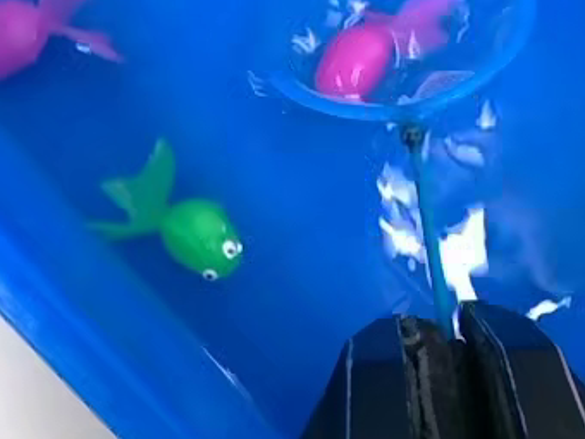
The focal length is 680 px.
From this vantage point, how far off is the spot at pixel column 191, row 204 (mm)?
164 mm.

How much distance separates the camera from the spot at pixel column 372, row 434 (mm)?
62 mm.

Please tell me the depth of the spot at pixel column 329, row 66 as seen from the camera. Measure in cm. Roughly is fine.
17 cm.

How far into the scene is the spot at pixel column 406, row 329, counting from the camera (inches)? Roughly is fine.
3 in.

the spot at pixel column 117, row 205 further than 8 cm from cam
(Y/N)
Y.

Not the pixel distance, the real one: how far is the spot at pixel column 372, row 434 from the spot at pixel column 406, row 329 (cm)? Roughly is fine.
2 cm.

